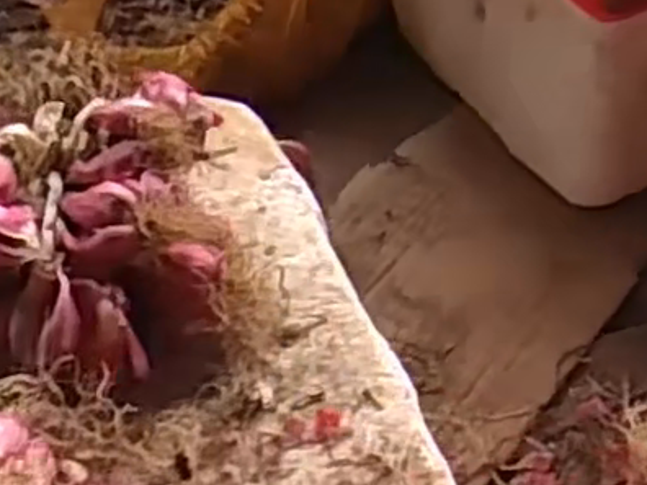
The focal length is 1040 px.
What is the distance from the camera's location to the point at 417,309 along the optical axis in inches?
40.31

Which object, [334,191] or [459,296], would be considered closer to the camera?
[459,296]

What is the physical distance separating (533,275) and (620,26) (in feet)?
0.89

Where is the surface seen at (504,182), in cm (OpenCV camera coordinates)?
(19.2, -6.4, 109.5)

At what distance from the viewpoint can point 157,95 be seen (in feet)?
2.10

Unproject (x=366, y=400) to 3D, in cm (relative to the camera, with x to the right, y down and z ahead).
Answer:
(2.6, 9.3, 61.7)

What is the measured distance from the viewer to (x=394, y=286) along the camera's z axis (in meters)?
1.04

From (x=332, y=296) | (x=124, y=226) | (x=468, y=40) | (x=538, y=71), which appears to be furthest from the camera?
(x=468, y=40)

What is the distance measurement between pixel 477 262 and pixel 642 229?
7.42 inches

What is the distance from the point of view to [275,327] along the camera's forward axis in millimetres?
648

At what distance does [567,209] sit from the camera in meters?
1.08

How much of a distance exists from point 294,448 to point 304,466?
0.040 feet

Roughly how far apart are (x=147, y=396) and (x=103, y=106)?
0.571 feet

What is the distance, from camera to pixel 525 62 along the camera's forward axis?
39.77 inches

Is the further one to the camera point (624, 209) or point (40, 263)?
point (624, 209)

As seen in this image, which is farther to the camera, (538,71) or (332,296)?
(538,71)

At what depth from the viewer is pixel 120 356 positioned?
1.974ft

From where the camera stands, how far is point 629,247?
1.06 metres

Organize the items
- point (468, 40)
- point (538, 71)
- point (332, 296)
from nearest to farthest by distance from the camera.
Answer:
point (332, 296), point (538, 71), point (468, 40)

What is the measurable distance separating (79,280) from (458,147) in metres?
0.62

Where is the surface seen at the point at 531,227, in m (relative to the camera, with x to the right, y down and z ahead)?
(0.215, -0.015, 1.064)

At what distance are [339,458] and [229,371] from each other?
0.09m

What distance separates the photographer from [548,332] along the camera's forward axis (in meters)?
0.99
